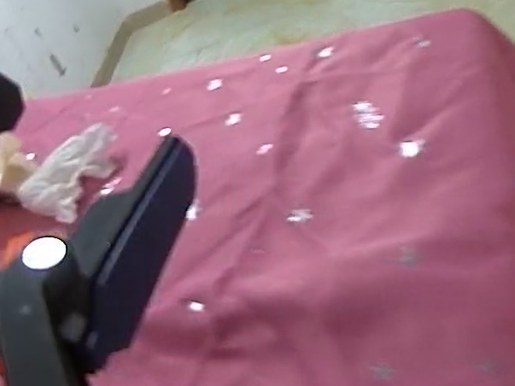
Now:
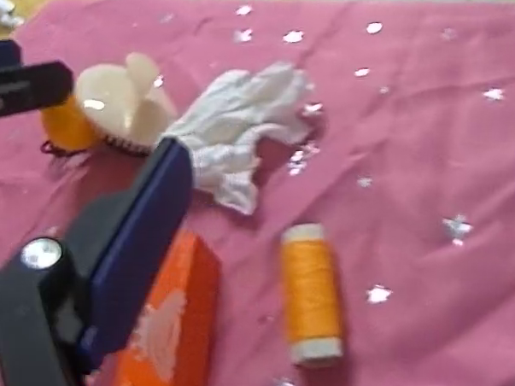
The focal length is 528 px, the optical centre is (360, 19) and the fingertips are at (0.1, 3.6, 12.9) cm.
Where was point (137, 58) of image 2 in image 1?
[5, 138]
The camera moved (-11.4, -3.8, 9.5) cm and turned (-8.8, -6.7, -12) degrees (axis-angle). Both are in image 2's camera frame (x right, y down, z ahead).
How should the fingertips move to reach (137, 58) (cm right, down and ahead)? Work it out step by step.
Match in image 1: (5, 138)
Lens distortion: too large to triangulate
Estimated depth: about 25.8 cm
Right of the camera: about -11.7 cm
Down from the camera: about 2.1 cm
From the fingertips = (right, down, depth) - fingertips = (-11.7, 2.1, 25.8) - (0.1, 3.6, 12.9) = (-11.8, -1.5, 12.9) cm
Between the fingers? no
